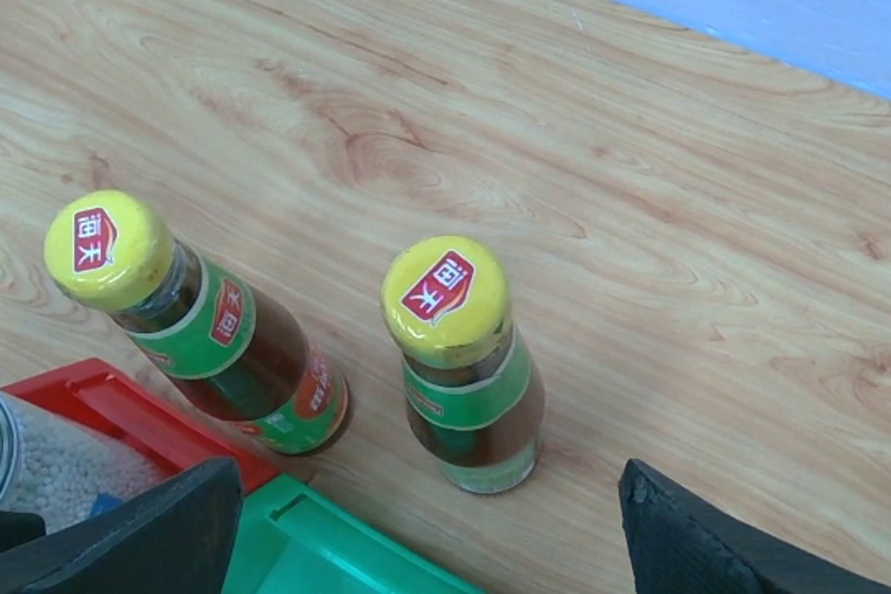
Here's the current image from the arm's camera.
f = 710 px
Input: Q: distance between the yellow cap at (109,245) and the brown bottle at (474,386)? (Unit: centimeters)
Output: 10.6 cm
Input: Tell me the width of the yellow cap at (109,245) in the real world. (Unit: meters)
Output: 0.034 m
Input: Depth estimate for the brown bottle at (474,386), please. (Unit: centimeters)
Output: 20.1 cm
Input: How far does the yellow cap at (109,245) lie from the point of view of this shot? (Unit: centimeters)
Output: 19.0 cm
